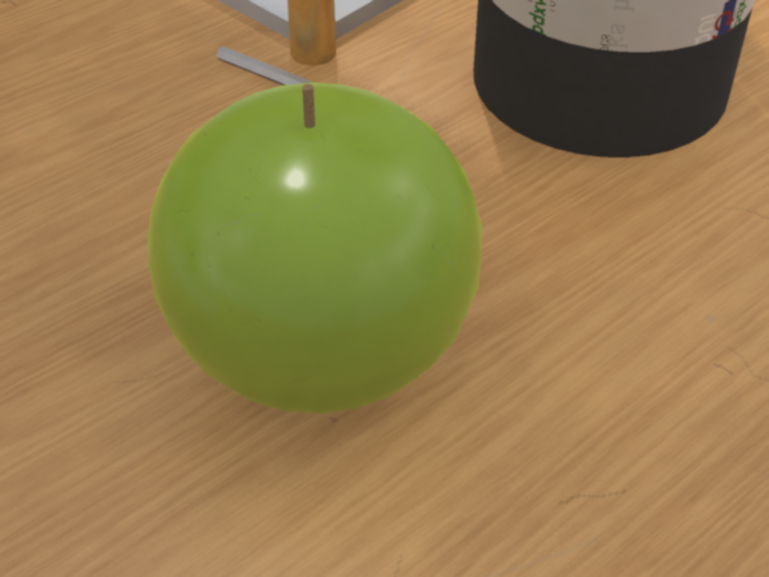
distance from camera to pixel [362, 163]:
10 inches
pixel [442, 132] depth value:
15 inches
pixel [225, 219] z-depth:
10 inches
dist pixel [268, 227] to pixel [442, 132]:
6 inches
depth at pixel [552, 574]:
10 inches
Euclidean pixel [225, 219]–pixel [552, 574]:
4 inches
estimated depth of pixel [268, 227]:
10 inches
